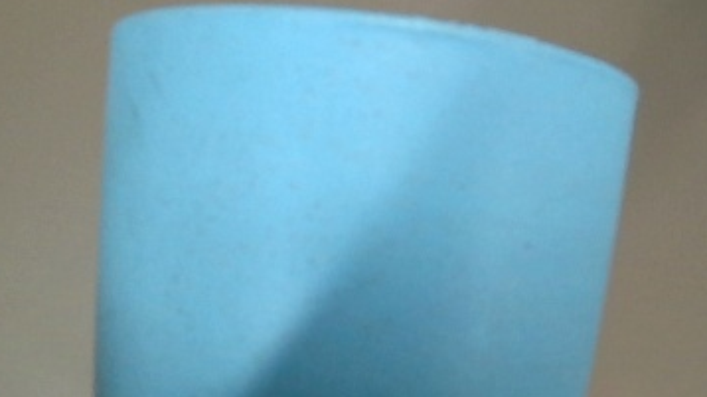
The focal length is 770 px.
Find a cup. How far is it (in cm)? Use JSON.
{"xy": [360, 214], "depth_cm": 8.8}
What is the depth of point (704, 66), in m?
0.426
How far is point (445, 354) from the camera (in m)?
0.093
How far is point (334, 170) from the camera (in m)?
0.087
